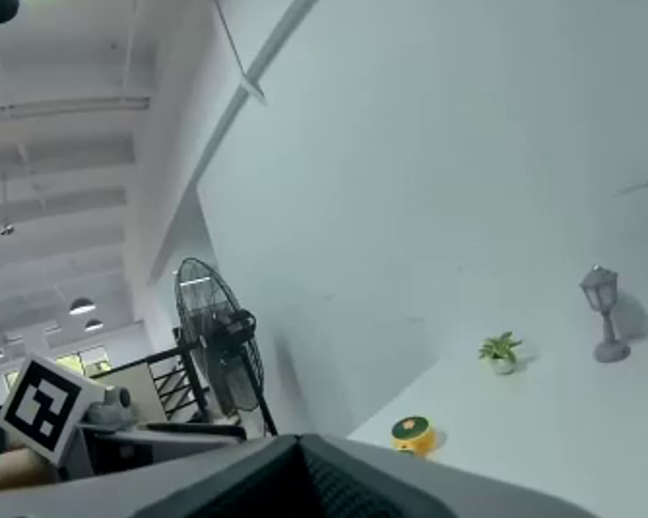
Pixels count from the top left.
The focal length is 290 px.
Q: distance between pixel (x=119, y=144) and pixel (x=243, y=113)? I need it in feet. 8.9 ft
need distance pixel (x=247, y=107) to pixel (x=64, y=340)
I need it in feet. 16.3 ft
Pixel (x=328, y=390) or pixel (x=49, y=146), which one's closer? pixel (x=328, y=390)
